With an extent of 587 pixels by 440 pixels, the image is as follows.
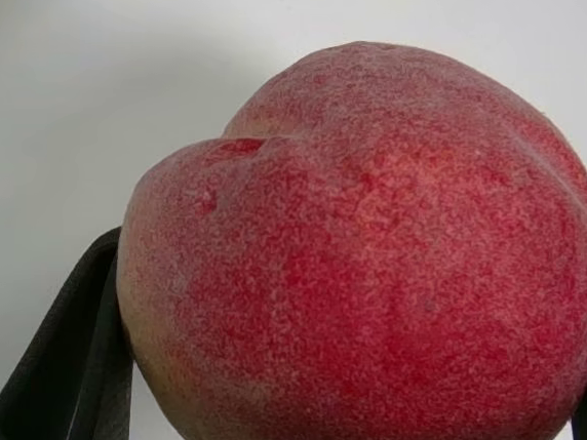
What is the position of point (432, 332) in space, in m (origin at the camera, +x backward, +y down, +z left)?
(-0.077, 0.013, -0.016)

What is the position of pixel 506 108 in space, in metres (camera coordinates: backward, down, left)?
(-0.099, -0.016, -0.031)

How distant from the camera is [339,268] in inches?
3.05

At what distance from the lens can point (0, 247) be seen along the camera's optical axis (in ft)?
0.64

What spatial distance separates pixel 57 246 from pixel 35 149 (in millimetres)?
30

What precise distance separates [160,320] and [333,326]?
0.03 metres

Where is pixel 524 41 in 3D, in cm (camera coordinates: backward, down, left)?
(-22.9, -5.9, -7.7)

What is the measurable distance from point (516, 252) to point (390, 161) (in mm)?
19

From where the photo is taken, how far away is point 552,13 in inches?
9.13

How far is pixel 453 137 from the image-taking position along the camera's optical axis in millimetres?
86

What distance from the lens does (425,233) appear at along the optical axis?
0.08 metres

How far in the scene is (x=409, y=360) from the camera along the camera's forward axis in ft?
0.25

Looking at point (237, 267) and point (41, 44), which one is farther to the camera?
point (41, 44)

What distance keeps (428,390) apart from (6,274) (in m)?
0.15

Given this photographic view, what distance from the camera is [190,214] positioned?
88 millimetres

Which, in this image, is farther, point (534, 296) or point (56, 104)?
point (56, 104)

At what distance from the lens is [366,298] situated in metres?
0.08

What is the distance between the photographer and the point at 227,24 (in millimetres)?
216

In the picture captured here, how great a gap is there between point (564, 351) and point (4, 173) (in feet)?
0.56

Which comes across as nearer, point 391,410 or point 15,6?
point 391,410
